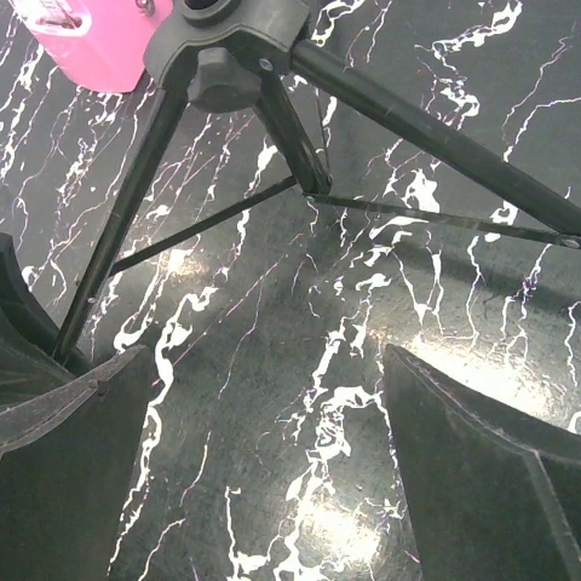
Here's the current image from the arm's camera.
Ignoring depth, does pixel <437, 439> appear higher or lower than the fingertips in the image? lower
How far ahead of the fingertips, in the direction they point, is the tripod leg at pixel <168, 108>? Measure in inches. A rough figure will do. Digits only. 4
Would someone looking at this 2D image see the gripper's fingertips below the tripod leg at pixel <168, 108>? yes
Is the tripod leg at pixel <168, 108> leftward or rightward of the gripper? left
